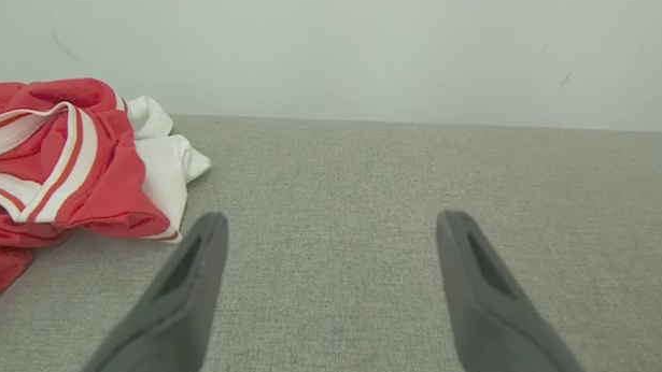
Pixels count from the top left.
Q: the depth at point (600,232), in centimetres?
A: 30.2
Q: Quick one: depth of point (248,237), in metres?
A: 0.292
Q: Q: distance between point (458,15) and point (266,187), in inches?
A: 14.2
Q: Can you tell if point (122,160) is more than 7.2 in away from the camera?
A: Yes
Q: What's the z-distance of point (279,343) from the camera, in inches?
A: 9.0
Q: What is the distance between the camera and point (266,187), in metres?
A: 0.341
